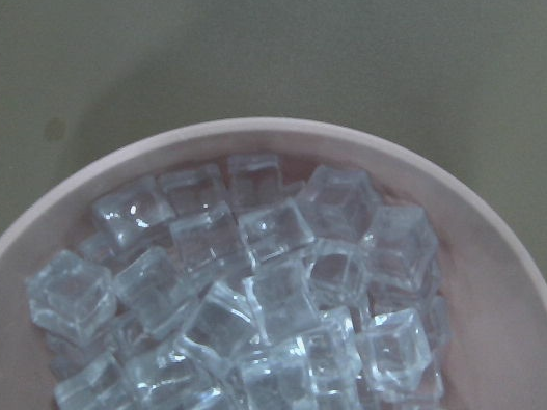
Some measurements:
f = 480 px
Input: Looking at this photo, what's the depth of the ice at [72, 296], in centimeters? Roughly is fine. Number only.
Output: 17
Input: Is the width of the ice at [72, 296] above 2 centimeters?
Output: Yes
